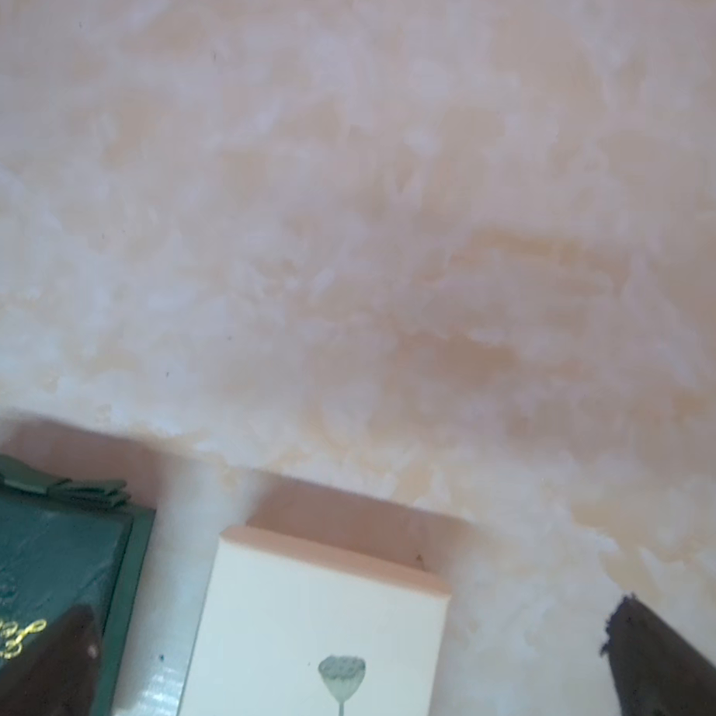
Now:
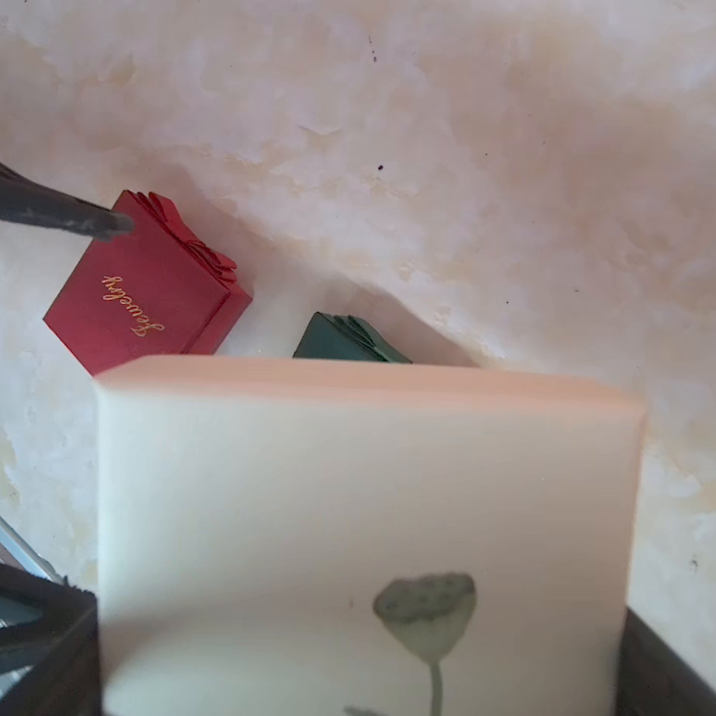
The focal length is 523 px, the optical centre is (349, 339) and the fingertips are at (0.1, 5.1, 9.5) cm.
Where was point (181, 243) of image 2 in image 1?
out of view
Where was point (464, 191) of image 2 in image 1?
[90, 279]
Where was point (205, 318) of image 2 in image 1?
out of view
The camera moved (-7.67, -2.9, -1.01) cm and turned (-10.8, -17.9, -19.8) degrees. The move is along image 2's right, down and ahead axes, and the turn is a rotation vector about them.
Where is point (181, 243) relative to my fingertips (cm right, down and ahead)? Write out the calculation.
Match in image 1: out of view, so can't triangulate
Depth by eye ≈ 26.6 cm
Right of the camera ≈ -8.6 cm
Down from the camera ≈ -4.5 cm
Offset = (right, down, depth) − fingertips = (-8.6, -4.5, 26.6) − (0.1, 5.1, 9.5) = (-8.7, -9.6, 17.1) cm
If I closed now, would that point be between the fingertips? no
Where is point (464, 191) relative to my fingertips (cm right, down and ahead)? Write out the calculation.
Match in image 1: (90, 279)
Lens distortion: small
Corrected for the turn = (90, 279) rotated by (10.8, 17.9, 19.8) degrees = (311, 132)
Shift in x = 311 − 464 = -153 px
Pixels from centre = 311 − 349 = -38 px
Depth = (focal length × move right − pixels from centre × move ahead) ÷ shift = (523 × (-7.67) − (-38) × (-1.01)) ÷ (-153) = (-4011.41 − 38.38) ÷ (-153) = -4049.79 ÷ (-153) = 26.5 cm
Right of the camera ≈ 5.9 cm
Down from the camera ≈ -7.0 cm
Offset = (right, down, depth) − fingertips = (5.9, -7.0, 26.5) − (0.1, 5.1, 9.5) = (5.8, -12.1, 17.0) cm
If I closed now, would that point be between the fingertips? no
